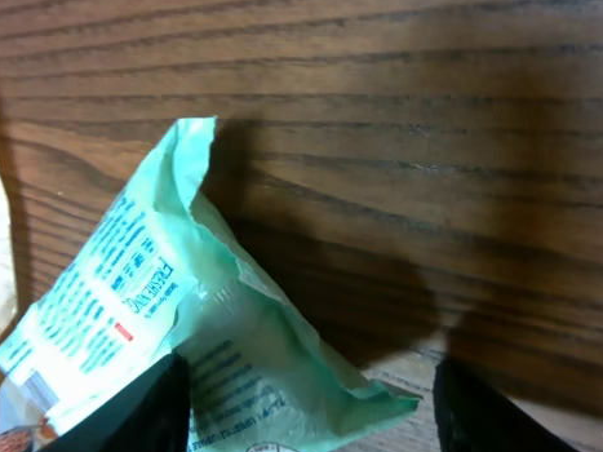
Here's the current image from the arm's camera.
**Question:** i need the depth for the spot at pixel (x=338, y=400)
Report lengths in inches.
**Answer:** About 3.3 in

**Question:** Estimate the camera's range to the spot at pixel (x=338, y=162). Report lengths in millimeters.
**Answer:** About 96 mm

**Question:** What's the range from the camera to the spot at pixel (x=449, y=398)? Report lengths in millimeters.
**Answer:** About 81 mm

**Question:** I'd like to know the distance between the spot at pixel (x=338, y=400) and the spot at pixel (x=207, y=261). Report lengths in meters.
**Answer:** About 0.040 m

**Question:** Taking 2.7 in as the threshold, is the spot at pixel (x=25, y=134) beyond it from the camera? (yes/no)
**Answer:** Yes

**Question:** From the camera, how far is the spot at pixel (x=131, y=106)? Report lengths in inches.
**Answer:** About 4.6 in

